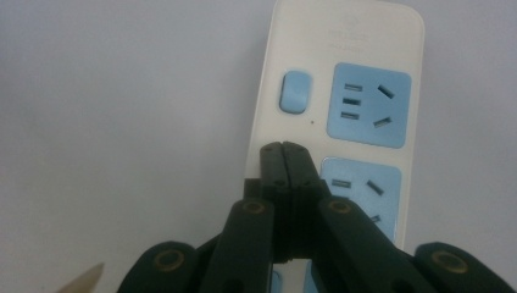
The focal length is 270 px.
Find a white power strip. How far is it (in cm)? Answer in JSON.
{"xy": [338, 100], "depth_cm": 11.7}
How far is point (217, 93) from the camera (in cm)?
14.8
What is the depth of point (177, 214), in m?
0.141
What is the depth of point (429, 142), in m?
0.145
